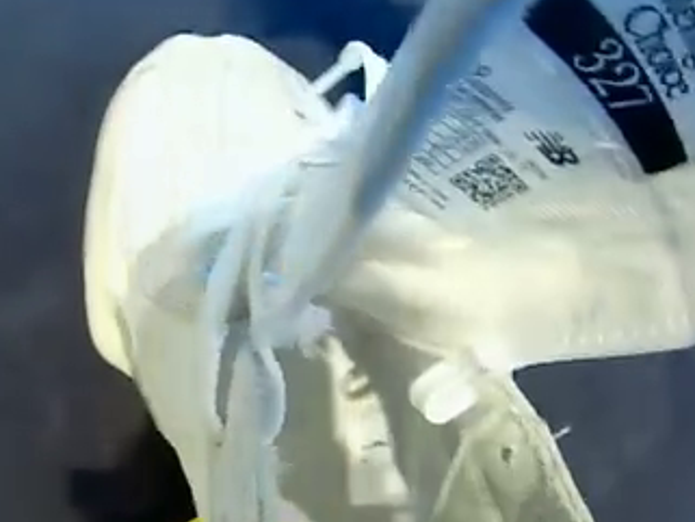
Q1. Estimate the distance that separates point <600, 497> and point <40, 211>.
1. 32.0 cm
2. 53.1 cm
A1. 1

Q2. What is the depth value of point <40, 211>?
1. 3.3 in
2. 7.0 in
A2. 2

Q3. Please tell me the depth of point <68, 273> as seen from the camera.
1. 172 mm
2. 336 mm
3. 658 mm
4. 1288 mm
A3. 1

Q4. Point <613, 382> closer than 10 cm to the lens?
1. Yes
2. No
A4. 2

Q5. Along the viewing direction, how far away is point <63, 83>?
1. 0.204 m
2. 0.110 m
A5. 1

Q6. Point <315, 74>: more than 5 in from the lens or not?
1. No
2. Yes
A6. 2

